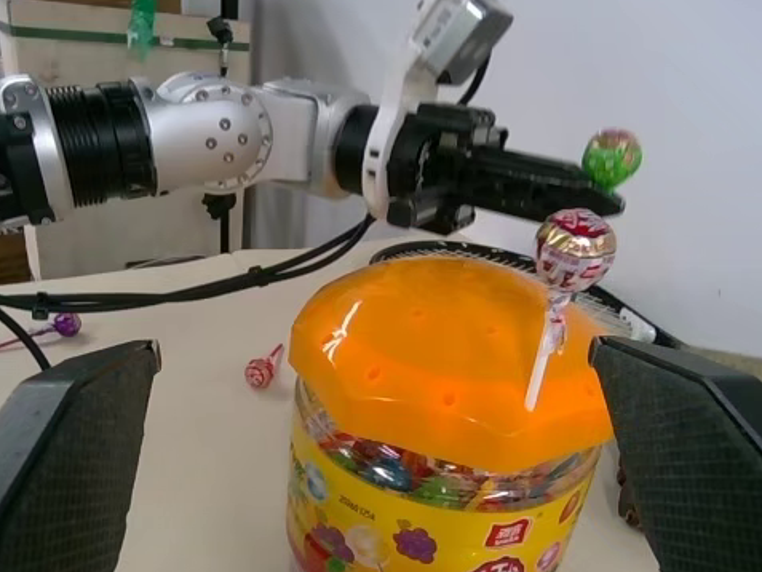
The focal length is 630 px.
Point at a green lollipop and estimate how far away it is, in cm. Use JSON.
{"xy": [611, 157], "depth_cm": 27.0}
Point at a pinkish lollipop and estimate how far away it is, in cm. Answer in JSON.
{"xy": [575, 243], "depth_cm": 19.6}
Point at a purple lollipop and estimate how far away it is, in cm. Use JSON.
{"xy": [72, 328], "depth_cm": 57.7}
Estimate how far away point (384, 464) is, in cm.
24.9
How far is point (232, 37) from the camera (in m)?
1.103
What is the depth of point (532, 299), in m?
0.264
